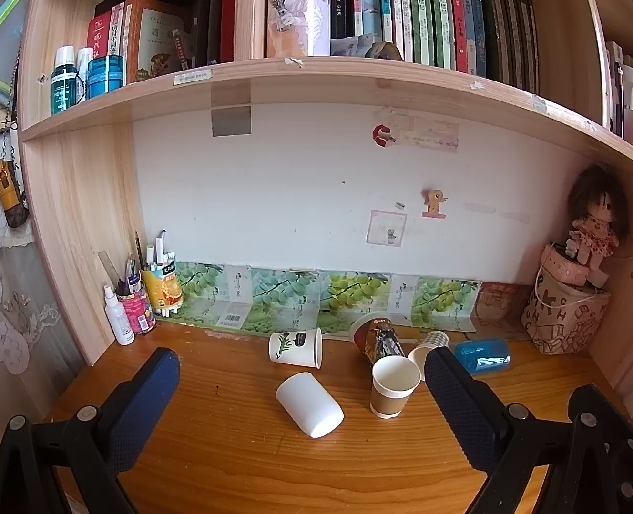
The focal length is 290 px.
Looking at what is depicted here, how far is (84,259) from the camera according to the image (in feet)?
1.384

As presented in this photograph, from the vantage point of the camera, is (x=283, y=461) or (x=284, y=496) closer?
(x=284, y=496)

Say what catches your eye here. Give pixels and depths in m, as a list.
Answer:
- dark patterned cup [376, 336]: 0.479 m
- blue cup [483, 355]: 0.453 m
- checked cup [437, 338]: 0.484 m
- brown paper cup [394, 387]: 0.385 m
- spray bottle [119, 322]: 0.482 m
- plain white cup [309, 406]: 0.363 m

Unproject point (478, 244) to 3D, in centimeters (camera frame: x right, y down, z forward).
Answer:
(34.7, -2.8, 55.9)

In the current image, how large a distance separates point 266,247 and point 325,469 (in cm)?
44.1

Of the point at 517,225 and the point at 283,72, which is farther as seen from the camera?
the point at 517,225

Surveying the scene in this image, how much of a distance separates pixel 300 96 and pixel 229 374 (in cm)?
47.3

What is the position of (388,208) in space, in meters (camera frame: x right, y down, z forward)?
(0.139, -0.094, 0.552)

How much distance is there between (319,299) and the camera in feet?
2.129

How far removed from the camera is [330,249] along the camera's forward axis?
0.600m

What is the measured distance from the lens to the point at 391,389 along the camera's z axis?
38.4 centimetres

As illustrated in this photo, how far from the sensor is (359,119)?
48.7 centimetres

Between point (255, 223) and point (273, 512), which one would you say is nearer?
point (273, 512)

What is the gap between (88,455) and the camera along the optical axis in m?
0.042

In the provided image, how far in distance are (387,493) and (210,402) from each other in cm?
30.3

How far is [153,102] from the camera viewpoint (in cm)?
28.6

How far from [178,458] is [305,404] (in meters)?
0.204

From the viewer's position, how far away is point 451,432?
1.181 ft
